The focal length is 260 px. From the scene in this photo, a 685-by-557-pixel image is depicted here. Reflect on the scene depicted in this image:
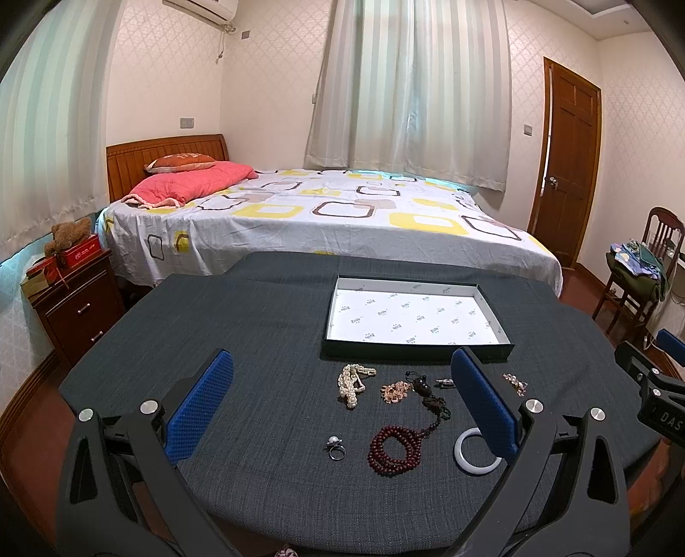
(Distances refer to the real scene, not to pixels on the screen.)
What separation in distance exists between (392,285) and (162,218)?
0.931 metres

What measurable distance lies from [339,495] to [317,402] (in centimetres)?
13.5

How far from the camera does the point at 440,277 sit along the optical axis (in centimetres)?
68.2

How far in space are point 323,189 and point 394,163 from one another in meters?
0.855

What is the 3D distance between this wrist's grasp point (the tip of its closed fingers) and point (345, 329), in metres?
0.339

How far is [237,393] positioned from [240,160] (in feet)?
7.633

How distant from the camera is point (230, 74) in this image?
1.733 m

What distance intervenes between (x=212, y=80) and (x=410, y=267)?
2381 mm

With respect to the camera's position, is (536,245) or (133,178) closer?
(536,245)

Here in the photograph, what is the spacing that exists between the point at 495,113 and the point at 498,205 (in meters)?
0.814

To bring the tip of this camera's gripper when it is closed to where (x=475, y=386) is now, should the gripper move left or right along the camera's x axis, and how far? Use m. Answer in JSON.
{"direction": "right", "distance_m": 0.051}

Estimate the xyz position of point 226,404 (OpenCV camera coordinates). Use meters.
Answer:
(-0.160, 0.175, 0.306)

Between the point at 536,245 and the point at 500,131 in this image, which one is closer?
the point at 536,245

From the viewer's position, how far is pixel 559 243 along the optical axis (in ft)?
6.524

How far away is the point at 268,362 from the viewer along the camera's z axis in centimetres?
38.5

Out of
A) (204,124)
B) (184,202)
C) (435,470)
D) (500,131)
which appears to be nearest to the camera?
(435,470)

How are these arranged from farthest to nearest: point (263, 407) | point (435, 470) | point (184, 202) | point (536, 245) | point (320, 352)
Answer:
point (184, 202) → point (536, 245) → point (320, 352) → point (263, 407) → point (435, 470)

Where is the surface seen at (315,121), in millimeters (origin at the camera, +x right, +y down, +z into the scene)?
(-226, -1258, 1869)

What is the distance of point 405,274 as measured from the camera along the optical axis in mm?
685

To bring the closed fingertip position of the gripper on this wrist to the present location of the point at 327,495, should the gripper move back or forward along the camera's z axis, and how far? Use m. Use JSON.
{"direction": "forward", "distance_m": 0.080}

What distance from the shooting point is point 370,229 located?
0.779 meters

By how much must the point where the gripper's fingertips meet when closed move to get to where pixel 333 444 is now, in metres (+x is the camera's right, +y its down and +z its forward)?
(-0.011, 0.166, 0.139)

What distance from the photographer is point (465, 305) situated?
541 millimetres

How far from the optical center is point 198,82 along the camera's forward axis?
58.76 inches

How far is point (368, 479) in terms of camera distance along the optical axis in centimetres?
23.0

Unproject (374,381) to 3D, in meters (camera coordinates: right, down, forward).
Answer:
(0.046, 0.152, 0.364)
